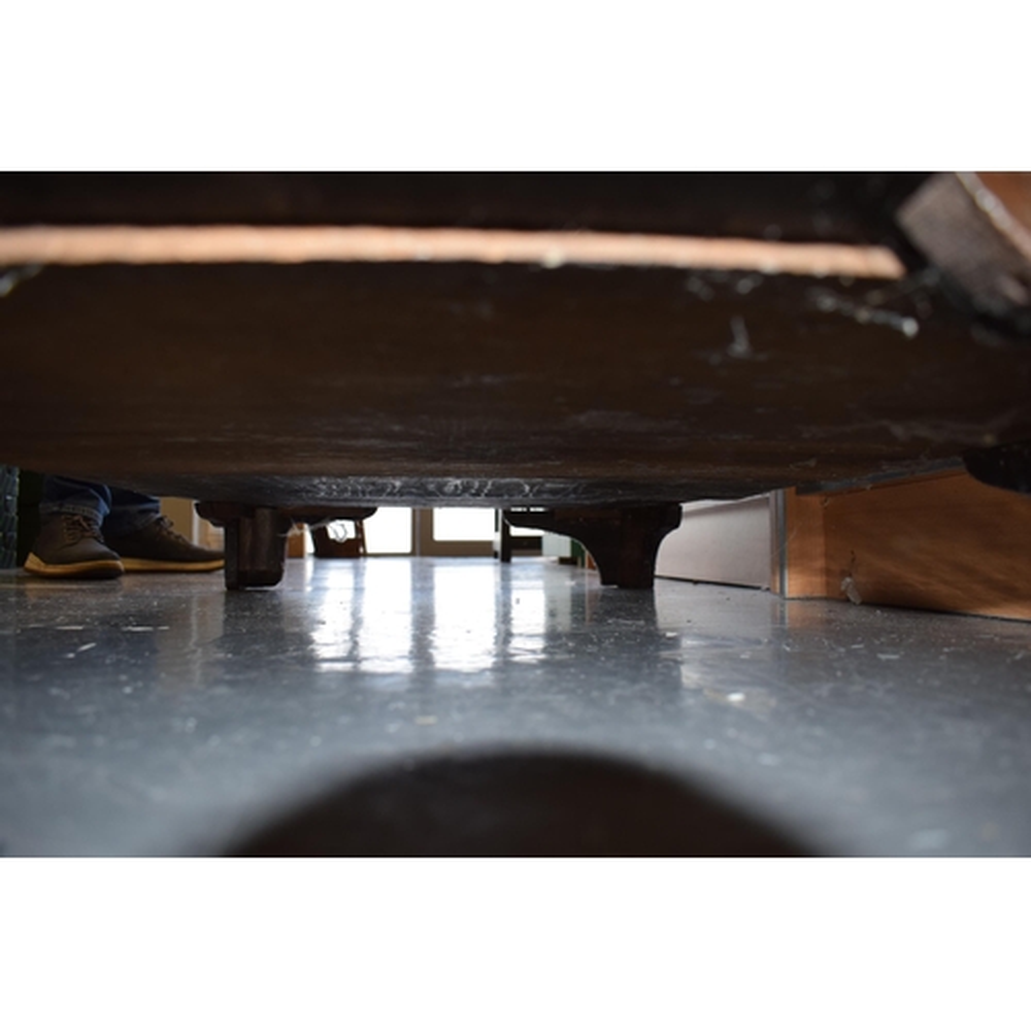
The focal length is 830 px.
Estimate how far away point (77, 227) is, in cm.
52.9
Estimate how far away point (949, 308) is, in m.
0.547
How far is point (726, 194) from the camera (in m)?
0.528
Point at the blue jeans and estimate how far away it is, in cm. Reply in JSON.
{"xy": [100, 504], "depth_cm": 152.8}
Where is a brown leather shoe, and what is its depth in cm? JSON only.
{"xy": [163, 551], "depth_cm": 172.3}
